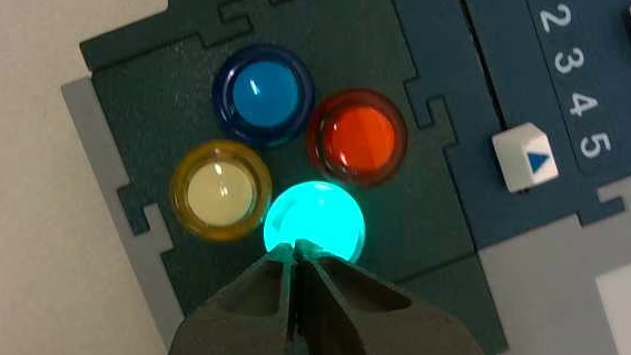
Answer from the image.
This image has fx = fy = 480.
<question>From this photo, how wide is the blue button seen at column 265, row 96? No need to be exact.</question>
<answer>2 centimeters</answer>
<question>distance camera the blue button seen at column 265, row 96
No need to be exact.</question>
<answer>14 centimeters</answer>
